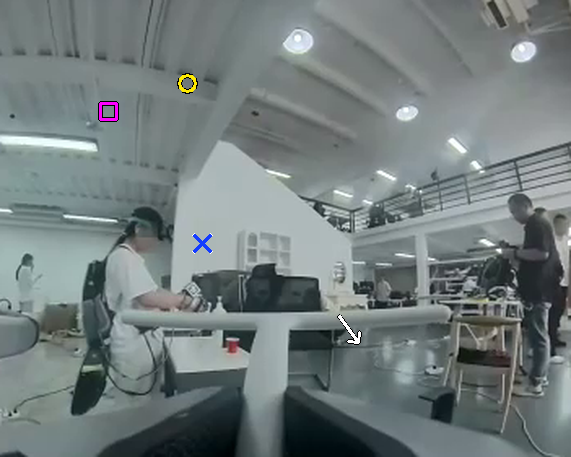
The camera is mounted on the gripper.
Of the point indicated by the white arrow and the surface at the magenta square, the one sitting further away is the point indicated by the white arrow.
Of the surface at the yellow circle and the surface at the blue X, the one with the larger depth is the surface at the blue X.
